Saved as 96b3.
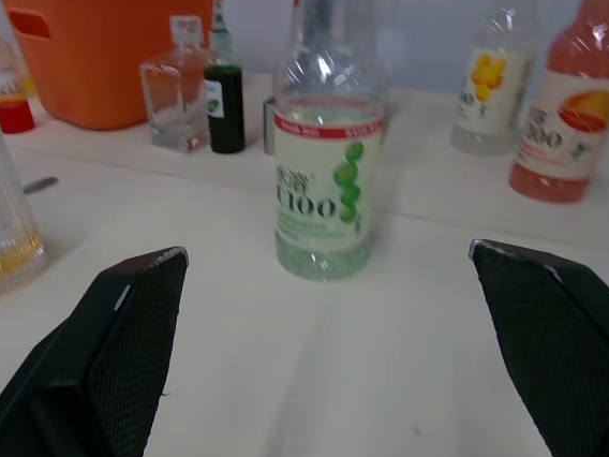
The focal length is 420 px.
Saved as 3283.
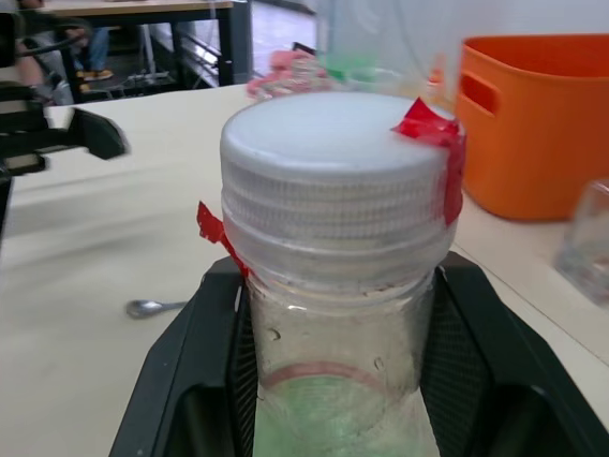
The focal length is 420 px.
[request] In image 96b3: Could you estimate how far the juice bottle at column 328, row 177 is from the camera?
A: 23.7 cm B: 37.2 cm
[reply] A
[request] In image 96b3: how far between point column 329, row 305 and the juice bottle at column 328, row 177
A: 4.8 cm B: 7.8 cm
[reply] B
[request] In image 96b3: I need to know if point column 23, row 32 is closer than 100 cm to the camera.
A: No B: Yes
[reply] B
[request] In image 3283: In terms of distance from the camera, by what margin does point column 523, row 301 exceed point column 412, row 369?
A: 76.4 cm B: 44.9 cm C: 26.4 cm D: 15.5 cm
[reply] C
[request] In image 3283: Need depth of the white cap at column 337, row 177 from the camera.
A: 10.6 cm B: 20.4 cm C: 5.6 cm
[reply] C
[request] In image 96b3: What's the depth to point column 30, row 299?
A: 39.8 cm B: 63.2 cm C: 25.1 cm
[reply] C
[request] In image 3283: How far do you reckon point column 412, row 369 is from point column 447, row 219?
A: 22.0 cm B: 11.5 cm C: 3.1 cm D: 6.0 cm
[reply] C
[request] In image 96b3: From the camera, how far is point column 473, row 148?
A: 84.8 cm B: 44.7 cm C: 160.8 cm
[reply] B
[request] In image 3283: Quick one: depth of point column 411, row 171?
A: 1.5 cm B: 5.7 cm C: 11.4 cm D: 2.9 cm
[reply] B
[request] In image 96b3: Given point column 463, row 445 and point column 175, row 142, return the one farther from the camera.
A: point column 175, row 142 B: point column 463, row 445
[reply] A
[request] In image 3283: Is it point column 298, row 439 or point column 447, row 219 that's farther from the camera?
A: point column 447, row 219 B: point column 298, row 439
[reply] B
